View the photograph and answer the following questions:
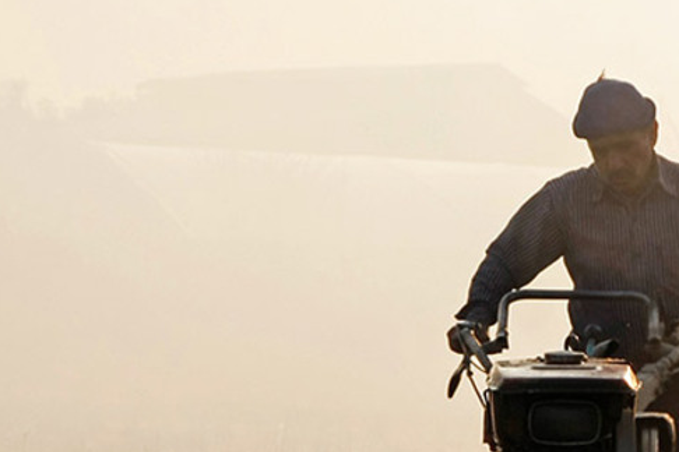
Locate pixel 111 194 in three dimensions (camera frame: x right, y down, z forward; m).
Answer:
(-6.67, -0.91, 57.90)

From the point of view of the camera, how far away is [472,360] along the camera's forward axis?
8.56m

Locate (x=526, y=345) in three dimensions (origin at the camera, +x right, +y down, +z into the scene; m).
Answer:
(4.19, 2.69, 44.15)

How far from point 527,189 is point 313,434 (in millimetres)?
41771

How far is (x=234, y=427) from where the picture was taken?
29.6 m

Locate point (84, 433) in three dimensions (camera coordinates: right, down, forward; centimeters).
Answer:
(-368, 300, 2853)

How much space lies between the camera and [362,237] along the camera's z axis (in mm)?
55329

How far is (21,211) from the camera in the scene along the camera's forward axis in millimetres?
57603

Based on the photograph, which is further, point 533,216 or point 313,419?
point 313,419

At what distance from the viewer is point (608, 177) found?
9085 millimetres

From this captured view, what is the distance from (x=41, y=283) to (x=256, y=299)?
5.95m

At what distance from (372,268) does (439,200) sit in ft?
21.9

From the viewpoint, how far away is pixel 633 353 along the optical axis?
8.86 m

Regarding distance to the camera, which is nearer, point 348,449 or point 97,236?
point 348,449

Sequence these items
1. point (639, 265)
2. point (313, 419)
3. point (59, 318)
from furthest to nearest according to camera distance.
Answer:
point (59, 318) → point (313, 419) → point (639, 265)

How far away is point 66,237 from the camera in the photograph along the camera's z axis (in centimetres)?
5638

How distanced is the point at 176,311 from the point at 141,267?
3140mm

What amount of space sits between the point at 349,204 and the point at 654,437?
5036 centimetres

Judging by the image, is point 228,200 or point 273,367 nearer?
point 273,367

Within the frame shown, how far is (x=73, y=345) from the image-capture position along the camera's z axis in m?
47.5

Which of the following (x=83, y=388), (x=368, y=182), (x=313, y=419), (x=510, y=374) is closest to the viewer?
(x=510, y=374)

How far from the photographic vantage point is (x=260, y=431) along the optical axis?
2849 centimetres

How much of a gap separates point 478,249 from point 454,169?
17.4 metres
